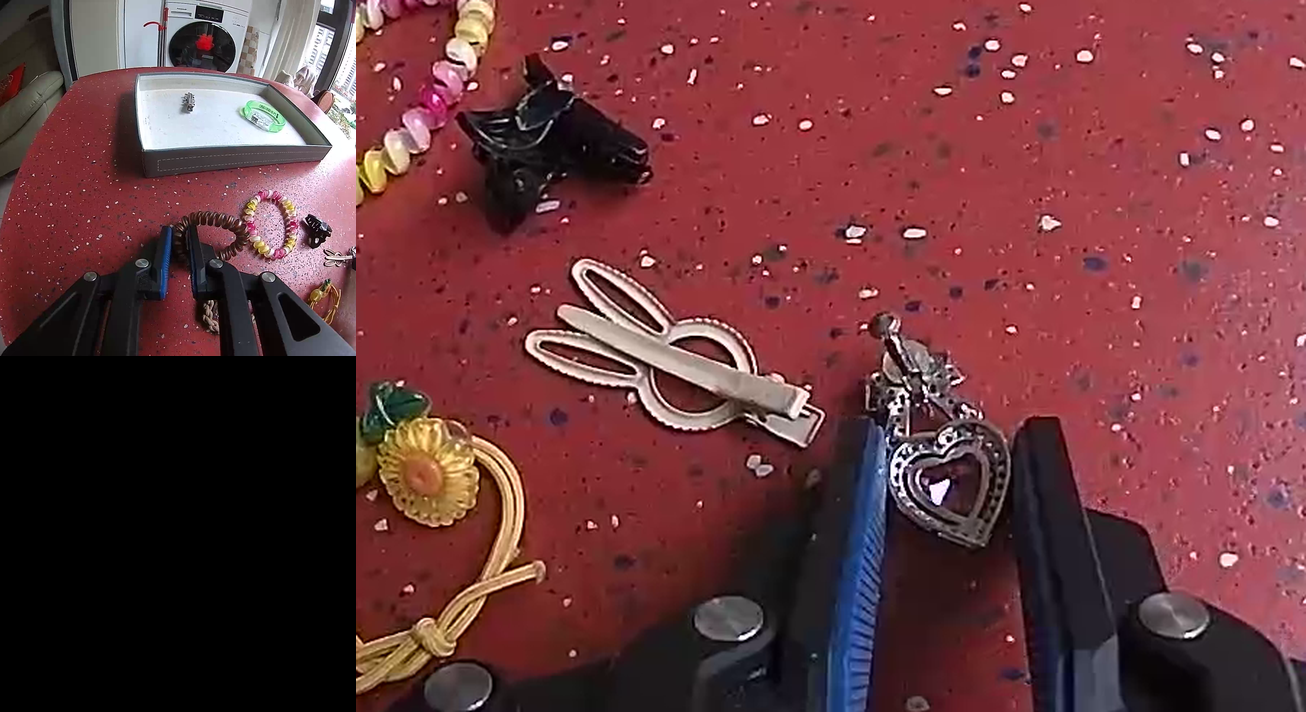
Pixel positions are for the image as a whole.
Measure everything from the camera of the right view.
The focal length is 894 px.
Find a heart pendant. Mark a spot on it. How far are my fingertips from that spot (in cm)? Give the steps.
Where the fingertips would meet: pixel (950, 471), depth: about 12.9 cm
Heart pendant: pixel (953, 477), depth: about 13.1 cm
Ahead = object depth - fingertip depth = 13.1 - 12.9 = 0.2 cm
Right of the fingertips: about 0.1 cm
Down from the fingertips: about 0.1 cm
Distance = sqrt(ahead^2 + right^2 + down^2) = sqrt(0.2^2 + 0.1^2 + 0.1^2) = 0.2 cm
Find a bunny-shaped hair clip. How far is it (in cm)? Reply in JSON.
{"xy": [663, 354], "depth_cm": 14.2}
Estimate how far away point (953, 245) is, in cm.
15.3
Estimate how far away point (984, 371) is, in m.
0.141
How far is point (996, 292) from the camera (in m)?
0.148
